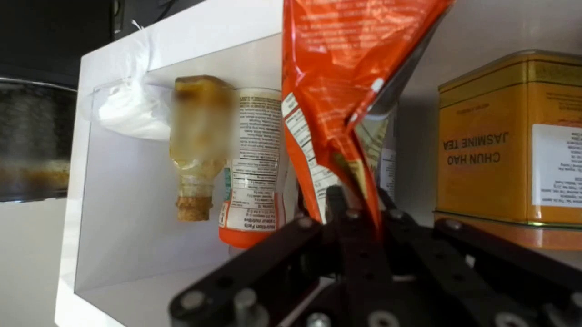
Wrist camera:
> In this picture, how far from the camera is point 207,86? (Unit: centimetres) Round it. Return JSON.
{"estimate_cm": 27}
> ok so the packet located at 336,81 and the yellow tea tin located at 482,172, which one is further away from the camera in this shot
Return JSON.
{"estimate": "yellow tea tin"}
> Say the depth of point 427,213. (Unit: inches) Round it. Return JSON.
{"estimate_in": 12}
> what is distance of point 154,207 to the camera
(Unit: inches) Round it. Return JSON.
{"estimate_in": 15}
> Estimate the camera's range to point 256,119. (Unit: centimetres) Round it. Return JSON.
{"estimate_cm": 29}
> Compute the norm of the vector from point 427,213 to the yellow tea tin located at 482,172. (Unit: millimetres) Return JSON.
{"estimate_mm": 102}
